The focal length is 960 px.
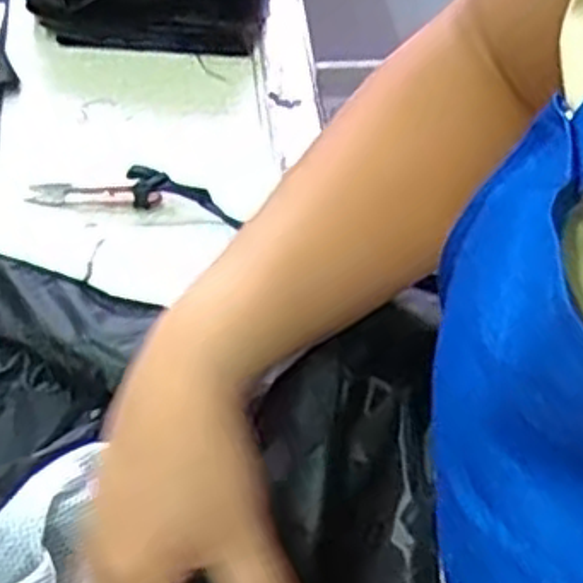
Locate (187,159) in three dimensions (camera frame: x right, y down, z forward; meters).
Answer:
(-0.089, -0.112, 0.810)

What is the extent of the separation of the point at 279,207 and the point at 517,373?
198mm

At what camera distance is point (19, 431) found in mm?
566

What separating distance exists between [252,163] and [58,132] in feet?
0.55

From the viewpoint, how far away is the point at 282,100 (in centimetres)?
82.9

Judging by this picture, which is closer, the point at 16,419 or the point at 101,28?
the point at 16,419

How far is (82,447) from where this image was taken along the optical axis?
0.54 m

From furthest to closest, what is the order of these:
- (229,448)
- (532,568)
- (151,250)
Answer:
(151,250)
(229,448)
(532,568)

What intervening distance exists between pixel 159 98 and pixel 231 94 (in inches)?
2.52

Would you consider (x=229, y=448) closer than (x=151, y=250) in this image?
Yes

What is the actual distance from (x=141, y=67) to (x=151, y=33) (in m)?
0.04

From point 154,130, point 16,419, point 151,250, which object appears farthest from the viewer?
point 154,130

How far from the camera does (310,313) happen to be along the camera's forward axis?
0.39 m

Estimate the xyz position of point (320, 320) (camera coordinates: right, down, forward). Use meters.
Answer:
(0.012, 0.012, 0.399)

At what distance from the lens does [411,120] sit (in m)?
0.41

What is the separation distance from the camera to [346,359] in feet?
1.46

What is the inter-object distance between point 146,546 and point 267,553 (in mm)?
47

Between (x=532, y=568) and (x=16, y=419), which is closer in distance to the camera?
(x=532, y=568)

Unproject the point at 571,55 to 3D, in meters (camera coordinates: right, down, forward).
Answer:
(0.077, -0.065, 0.268)

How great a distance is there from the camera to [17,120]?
2.570 feet

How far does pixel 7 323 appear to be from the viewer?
1.952ft

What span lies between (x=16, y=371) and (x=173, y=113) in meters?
0.32

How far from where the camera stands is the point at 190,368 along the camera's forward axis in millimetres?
369
